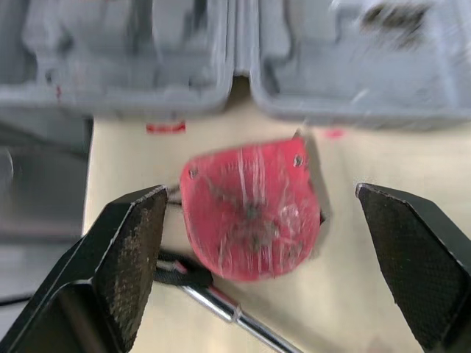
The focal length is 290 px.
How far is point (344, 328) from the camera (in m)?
0.127
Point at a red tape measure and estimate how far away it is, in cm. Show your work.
Location: (250, 209)
Endpoints: (185, 227), (317, 198)
Size in the image = sqrt((317 - 185)**2 + (227 - 198)**2) = 135 px
Actual size ~ 5.9 cm
Distance from the camera = focal length * actual size / size in the image = 290 * 5.9 / 135 = 12.7 cm
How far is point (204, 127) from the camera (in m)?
0.150
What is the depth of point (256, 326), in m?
0.121
